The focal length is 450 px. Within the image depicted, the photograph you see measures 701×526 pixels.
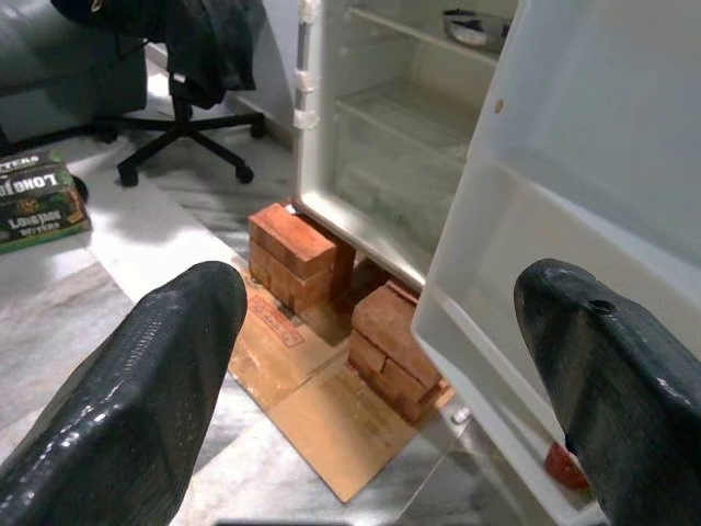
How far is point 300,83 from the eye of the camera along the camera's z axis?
33.34 inches

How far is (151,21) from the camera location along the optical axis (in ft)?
3.495

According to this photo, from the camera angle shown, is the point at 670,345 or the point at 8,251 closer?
the point at 670,345

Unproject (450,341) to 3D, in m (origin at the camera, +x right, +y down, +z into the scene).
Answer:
(0.143, 0.118, 0.661)

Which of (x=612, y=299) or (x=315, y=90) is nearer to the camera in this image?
(x=612, y=299)

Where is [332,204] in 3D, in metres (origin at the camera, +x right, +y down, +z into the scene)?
(-0.052, -0.134, 1.019)

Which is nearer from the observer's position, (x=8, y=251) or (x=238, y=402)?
(x=238, y=402)

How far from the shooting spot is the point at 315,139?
3.087 feet

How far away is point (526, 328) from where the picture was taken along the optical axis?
0.320ft

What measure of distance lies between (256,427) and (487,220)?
611 mm

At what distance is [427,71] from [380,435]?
811mm

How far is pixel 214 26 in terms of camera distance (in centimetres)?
108.8

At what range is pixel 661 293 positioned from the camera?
38.4 cm

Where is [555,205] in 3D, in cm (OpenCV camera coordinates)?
(20.7, -5.9, 45.4)

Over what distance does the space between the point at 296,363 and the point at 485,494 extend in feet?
1.511

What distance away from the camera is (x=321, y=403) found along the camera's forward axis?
92.0cm

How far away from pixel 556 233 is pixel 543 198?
4.0cm

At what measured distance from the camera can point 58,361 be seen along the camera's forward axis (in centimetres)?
91.6

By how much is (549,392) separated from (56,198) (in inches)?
50.60

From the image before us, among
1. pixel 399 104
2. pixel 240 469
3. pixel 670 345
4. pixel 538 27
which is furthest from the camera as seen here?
pixel 399 104

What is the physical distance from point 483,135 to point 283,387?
0.668m

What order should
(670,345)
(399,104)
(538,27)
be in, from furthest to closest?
(399,104) → (538,27) → (670,345)

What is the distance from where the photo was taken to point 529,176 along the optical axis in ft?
1.578
